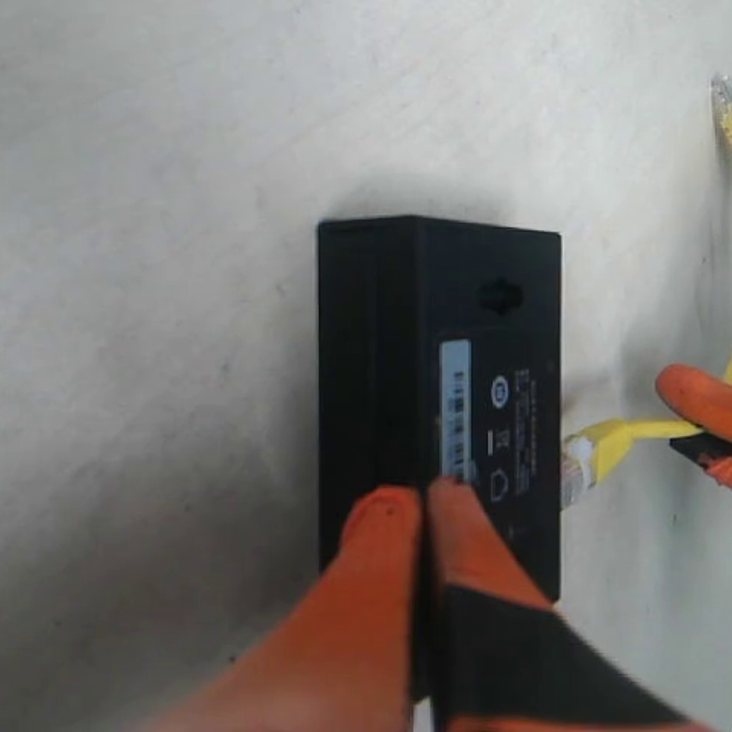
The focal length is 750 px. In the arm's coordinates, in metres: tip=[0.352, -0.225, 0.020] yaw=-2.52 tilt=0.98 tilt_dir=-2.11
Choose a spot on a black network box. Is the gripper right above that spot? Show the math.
Black network box: pixel (438, 368)
Where the gripper would land: (306, 506)
Gap right in the picture ≈ 0.004 m
Gap up in the picture ≈ 0.026 m
Picture right, in the arm's axes = (cos(yaw), sin(yaw)) = (cos(-2.52), sin(-2.52)) = (-0.813, -0.582)
Picture up, in the arm's axes = (-sin(yaw), cos(yaw)) = (0.582, -0.813)
Move = gap right × picture right + gap up × picture up = 0.004 × (-0.813, -0.582) + 0.026 × (0.582, -0.813) = (0.012, -0.023) m
New position = tip + move = (0.352, -0.225) + (0.012, -0.023) = (0.364, -0.248) m
Distance to move = √(0.012² + (-0.023)²) = 0.026 m
Lined up (within 0.02 m)? 0.026 ≥ 0.02, so no
